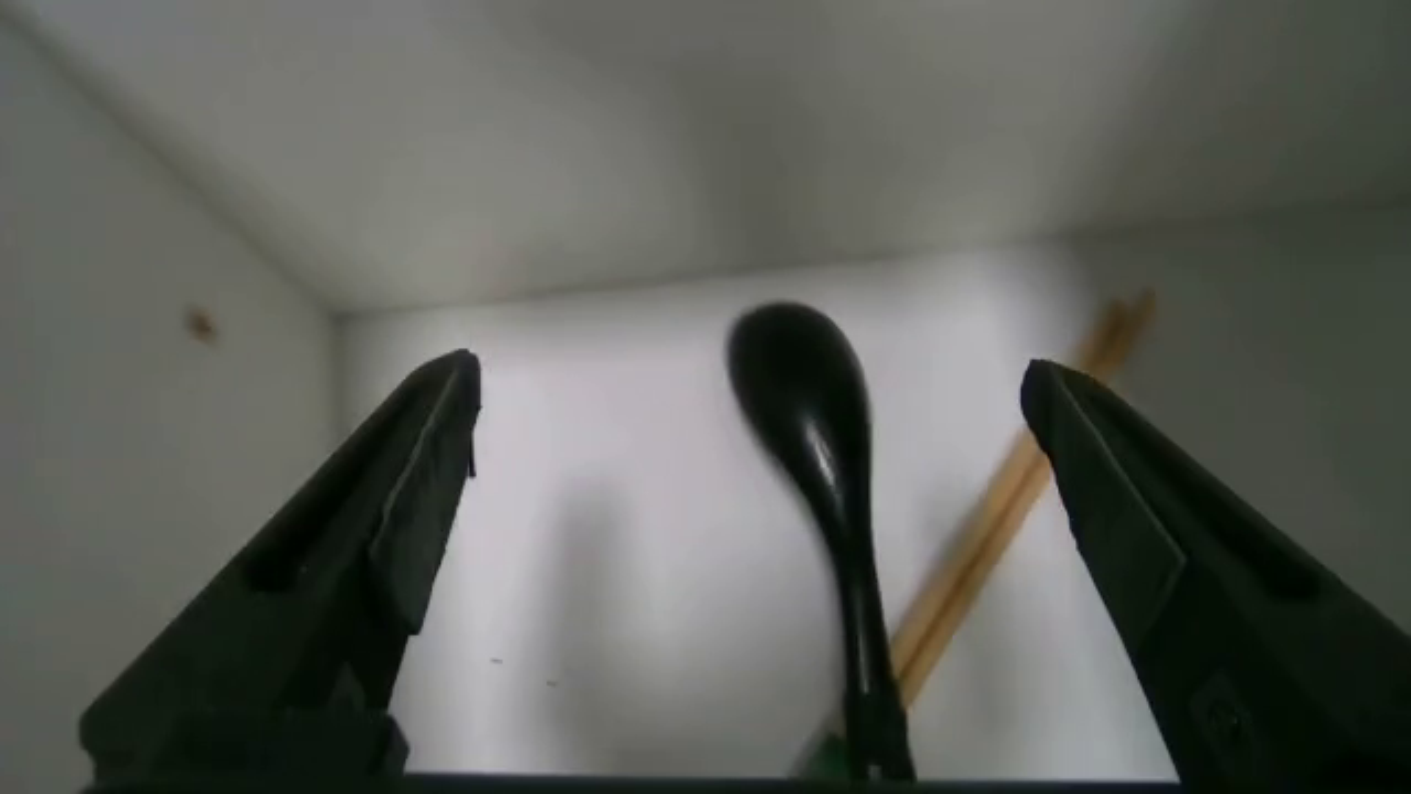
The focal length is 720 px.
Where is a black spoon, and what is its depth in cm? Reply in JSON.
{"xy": [796, 371], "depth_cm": 19.5}
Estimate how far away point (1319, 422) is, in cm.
21.9
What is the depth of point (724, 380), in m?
0.215
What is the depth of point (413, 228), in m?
0.173
